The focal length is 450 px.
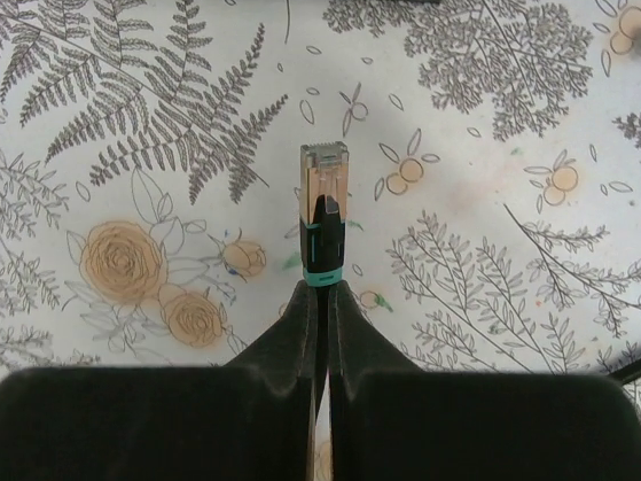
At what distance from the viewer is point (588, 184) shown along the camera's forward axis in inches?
6.91

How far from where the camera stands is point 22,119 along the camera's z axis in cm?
19.4

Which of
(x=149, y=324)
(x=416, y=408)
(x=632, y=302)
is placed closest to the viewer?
(x=416, y=408)

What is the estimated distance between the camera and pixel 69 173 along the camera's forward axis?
0.649ft

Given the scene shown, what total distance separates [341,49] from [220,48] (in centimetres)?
4.8

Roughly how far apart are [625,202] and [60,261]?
246mm

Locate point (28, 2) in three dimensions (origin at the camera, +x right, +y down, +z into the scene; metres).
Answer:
(-0.119, -0.096, 0.182)

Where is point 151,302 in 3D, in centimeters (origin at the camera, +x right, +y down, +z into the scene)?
(-7.8, 2.9, 20.9)

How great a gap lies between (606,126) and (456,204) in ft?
0.208

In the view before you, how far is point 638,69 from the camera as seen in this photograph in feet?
0.536

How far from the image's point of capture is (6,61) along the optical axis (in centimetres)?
18.8

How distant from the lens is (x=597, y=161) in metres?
0.173

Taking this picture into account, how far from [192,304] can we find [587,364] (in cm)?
17.8

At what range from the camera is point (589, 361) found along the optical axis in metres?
0.194

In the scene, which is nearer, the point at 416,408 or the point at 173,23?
the point at 416,408

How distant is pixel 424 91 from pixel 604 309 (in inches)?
4.69

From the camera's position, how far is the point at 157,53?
18.1 centimetres

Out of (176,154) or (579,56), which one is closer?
(579,56)

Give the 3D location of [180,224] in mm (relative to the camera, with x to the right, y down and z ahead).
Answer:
(-61, -7, 198)

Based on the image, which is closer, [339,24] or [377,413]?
[377,413]

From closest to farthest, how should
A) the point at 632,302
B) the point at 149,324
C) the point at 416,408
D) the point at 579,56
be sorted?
the point at 416,408 < the point at 579,56 < the point at 632,302 < the point at 149,324

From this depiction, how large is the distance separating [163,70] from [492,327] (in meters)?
0.176

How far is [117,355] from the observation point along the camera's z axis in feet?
0.717
